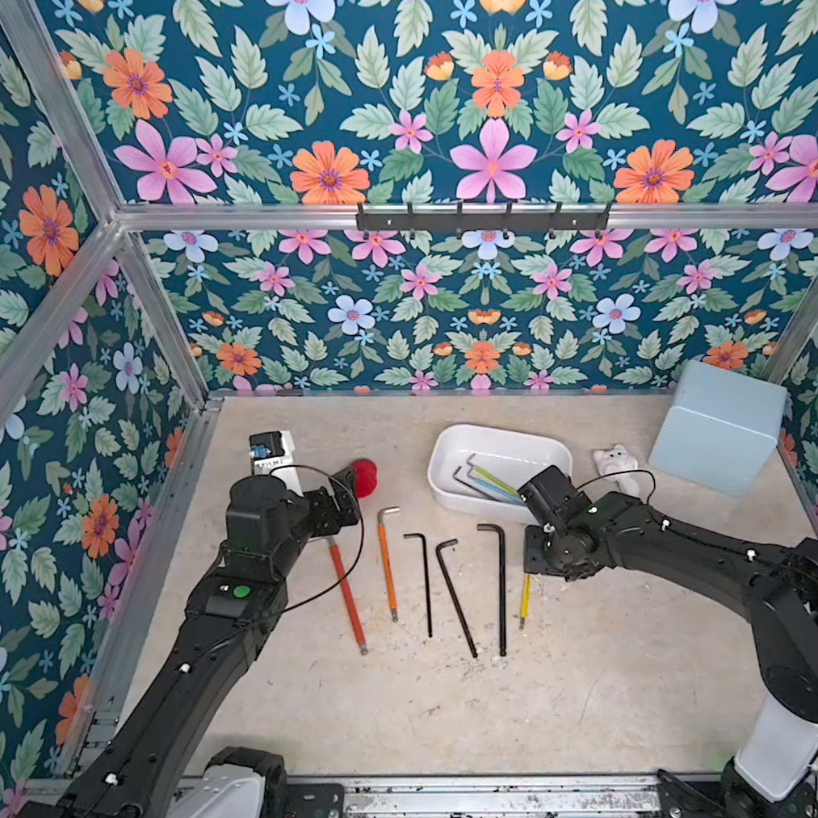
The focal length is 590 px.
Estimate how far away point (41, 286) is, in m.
0.815
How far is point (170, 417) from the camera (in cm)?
118.1
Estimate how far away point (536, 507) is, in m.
0.758
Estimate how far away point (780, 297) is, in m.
1.093
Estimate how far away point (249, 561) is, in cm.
60.7
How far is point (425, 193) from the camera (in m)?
0.937
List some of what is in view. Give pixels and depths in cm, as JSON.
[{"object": "small silver hex key", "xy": [455, 475], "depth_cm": 109.6}, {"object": "large black hex key", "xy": [504, 624], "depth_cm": 91.2}, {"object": "medium black hex key", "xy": [454, 592], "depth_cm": 95.2}, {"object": "thin black hex key", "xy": [405, 534], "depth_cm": 101.7}, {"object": "red plush apple", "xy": [363, 469], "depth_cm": 109.6}, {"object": "black hook rail", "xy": [557, 221], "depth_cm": 93.8}]
